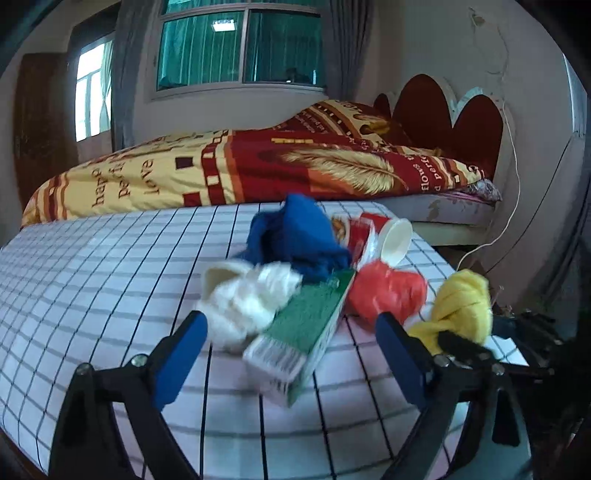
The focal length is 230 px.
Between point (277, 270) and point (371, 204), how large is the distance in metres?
0.437

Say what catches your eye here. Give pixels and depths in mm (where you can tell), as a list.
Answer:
- red plastic bag (388,292): 191 mm
- checked tablecloth (92,281)
- paper cup (397,236): 289 mm
- blue cloth (296,236): 165 mm
- green-and-white carton (307,332): 149 mm

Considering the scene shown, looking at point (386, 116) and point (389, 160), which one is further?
point (386, 116)

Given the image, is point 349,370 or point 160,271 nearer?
point 349,370

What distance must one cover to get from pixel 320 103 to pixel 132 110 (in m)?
1.634

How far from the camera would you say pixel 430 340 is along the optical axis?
14.1cm

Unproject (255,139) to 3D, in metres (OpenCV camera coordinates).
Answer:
(-0.128, -0.438, 0.792)

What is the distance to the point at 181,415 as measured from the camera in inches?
5.04

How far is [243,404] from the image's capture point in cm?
14.5

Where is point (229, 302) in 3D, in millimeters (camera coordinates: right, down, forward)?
(-39, 34, 145)

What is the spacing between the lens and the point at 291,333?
147 mm

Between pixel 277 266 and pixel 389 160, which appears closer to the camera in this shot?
pixel 277 266

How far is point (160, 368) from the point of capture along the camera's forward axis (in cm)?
6.7

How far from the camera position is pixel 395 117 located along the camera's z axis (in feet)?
4.301

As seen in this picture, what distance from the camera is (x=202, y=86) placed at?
1.444 metres

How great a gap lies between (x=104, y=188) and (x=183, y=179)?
249 mm

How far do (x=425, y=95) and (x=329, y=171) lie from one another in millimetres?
1173

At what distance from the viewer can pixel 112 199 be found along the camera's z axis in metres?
0.440
